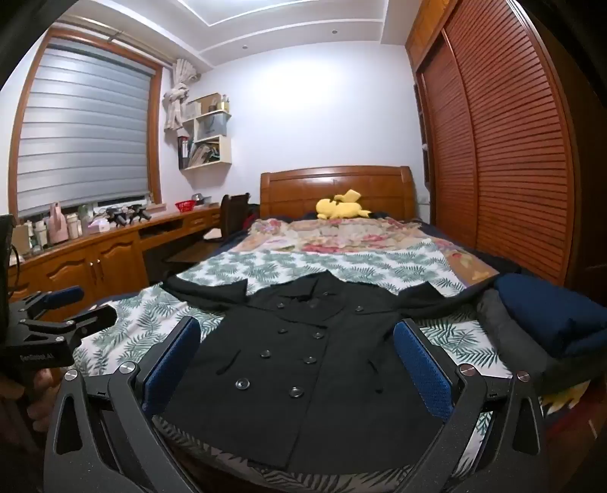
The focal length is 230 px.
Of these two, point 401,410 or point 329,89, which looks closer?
point 401,410

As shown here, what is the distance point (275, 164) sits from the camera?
2.23 metres

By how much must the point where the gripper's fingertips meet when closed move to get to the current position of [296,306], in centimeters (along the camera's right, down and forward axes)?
(-0.4, 11.7, 51.5)

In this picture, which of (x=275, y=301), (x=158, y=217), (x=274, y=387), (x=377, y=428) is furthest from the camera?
(x=158, y=217)

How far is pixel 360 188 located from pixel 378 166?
29.1 centimetres

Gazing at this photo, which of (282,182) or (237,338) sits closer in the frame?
(237,338)

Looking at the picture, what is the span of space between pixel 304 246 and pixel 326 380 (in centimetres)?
104.9

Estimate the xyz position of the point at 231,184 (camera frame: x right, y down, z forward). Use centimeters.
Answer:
(-70.3, -72.1, 237.2)

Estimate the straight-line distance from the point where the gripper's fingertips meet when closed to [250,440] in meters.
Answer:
0.25

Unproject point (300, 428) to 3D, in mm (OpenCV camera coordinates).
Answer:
(4, 243, 256)

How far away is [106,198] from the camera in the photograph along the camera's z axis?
1359 millimetres

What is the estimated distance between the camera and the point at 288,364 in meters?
0.40

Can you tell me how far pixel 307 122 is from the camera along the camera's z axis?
205.3cm

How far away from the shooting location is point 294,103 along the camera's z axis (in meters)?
2.02

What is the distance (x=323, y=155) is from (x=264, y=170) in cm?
60.8

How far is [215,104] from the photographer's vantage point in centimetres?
202.5

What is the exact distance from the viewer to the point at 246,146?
2.23 meters

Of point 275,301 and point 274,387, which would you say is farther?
point 275,301

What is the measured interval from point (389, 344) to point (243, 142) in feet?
7.76

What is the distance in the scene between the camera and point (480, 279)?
1.956 feet

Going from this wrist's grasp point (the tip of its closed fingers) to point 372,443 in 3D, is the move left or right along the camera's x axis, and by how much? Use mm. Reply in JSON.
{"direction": "right", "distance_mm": 96}

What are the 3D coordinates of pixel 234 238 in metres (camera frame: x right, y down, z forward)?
(-0.456, -0.101, 1.668)

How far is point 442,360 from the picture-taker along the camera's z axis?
0.07m

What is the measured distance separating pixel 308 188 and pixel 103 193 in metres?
1.82

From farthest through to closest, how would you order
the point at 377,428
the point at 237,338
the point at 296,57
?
1. the point at 296,57
2. the point at 237,338
3. the point at 377,428

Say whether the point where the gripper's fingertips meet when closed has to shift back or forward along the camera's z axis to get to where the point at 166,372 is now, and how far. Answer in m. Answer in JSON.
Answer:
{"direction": "back", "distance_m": 0.055}

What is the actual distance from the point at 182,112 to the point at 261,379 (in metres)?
2.53
